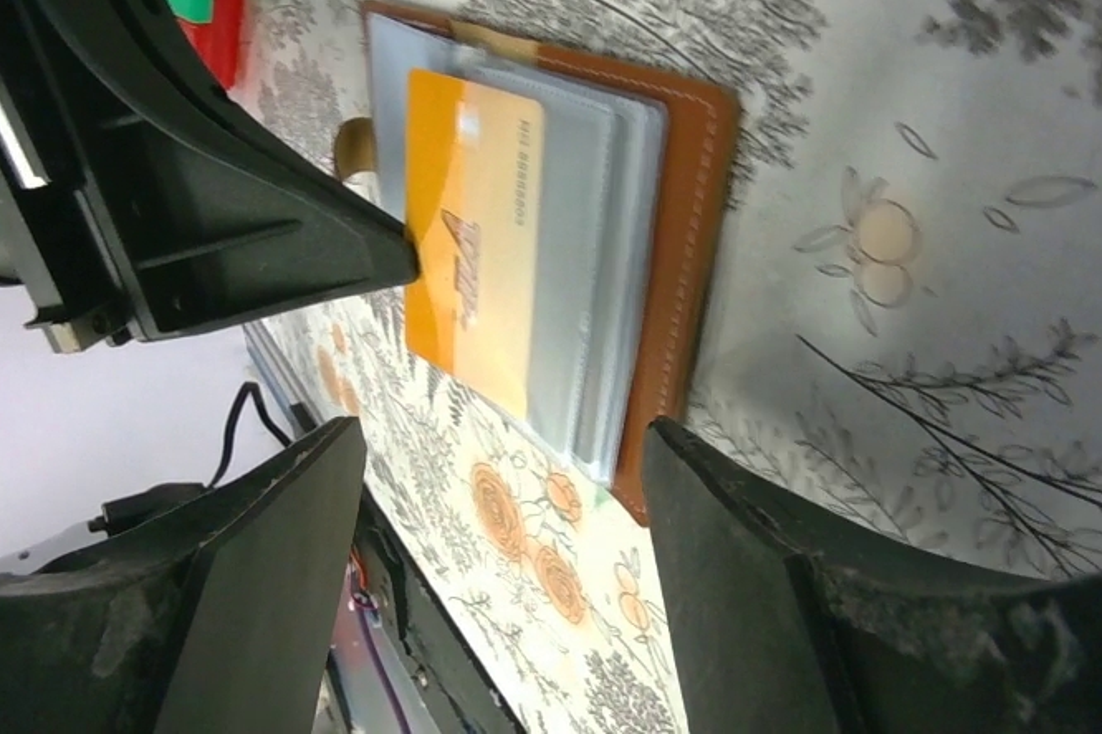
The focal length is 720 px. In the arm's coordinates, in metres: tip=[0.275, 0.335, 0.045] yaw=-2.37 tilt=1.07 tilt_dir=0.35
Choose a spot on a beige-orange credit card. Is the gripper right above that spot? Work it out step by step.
Beige-orange credit card: pixel (474, 134)
Where the gripper would land: (615, 391)
Error right in the image: about -0.054 m
Error up in the image: about 0.048 m
Image right, in the arm's axes = (cos(yaw), sin(yaw)) = (cos(-2.37), sin(-2.37)) = (-0.717, -0.697)
Image up, in the arm's axes = (-sin(yaw), cos(yaw)) = (0.697, -0.717)
Move = error right * image right + error up * image up = -0.054 * (-0.717, -0.697) + 0.048 * (0.697, -0.717) = (0.072, 0.003) m
Target = tip + move = (0.275, 0.335) + (0.072, 0.003) = (0.347, 0.338) m
Length of the move = sqrt(0.072^2 + 0.003^2) = 0.072 m
Lined up (within 0.02 m)? 0.072 >= 0.02, so no
